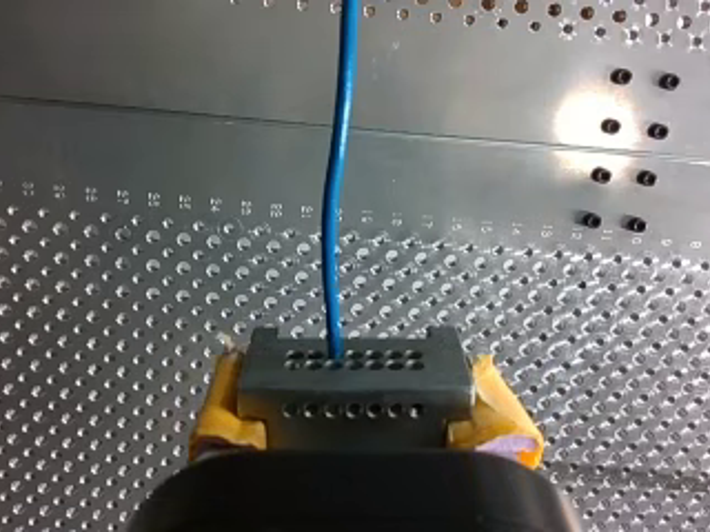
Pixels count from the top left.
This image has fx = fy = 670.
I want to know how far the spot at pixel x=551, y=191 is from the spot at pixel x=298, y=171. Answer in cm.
16.5 centimetres.

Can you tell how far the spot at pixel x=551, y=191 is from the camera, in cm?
44.0 centimetres.

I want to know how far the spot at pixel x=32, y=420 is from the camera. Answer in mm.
476 millimetres.

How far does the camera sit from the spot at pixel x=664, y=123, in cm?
42.9 centimetres.

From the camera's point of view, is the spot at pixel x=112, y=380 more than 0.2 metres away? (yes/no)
Yes.

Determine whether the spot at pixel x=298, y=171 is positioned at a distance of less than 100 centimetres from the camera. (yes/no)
Yes.

